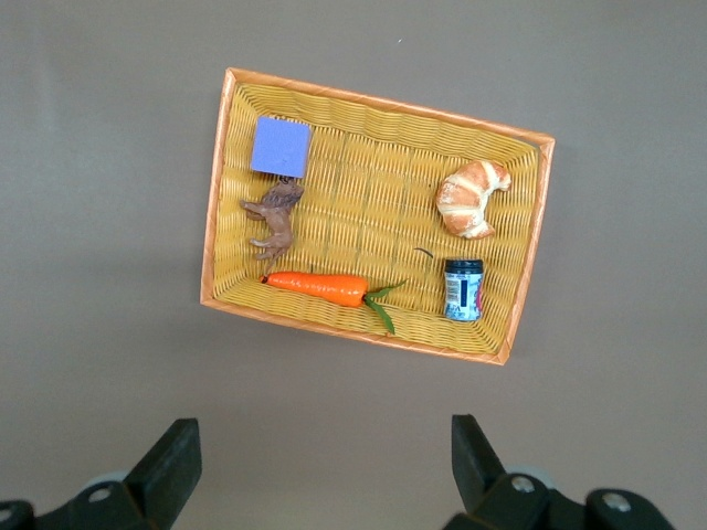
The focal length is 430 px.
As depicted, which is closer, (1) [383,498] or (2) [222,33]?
(2) [222,33]

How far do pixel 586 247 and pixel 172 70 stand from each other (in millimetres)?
597

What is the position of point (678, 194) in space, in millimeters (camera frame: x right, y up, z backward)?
(434, 97, -569)

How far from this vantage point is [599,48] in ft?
1.78

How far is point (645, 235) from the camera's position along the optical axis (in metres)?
0.58

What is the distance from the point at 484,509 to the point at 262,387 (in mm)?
546

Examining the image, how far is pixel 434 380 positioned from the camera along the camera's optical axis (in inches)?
23.71

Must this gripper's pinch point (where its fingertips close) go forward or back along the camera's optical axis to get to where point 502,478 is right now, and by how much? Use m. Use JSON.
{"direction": "back", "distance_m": 0.054}

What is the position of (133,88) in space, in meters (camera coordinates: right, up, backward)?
(-0.290, 0.232, -0.552)

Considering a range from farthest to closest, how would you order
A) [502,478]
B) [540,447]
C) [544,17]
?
[540,447], [544,17], [502,478]

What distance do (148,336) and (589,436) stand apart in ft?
2.12

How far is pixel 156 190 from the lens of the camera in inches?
22.39

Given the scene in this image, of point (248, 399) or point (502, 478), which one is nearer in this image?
point (502, 478)

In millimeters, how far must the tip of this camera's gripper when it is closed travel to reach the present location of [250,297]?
403

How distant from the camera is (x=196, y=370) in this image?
0.60 meters

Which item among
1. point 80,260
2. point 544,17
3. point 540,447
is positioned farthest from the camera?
point 540,447

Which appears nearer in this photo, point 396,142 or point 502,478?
point 502,478

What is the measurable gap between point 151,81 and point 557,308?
622 millimetres

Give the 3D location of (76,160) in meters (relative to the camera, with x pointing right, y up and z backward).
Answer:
(-0.371, 0.141, -0.563)

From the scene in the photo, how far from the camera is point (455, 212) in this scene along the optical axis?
54.0cm

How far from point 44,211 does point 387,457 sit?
58.4 cm

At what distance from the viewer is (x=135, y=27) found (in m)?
0.54

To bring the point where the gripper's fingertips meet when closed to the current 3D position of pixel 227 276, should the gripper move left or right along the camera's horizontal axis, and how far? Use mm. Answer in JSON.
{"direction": "left", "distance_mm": 155}

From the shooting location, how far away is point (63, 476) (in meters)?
0.62

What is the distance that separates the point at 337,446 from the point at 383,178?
0.38 metres

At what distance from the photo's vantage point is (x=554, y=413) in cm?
61.1

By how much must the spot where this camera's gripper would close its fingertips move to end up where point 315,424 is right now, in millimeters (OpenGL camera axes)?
(-48, -166, -445)
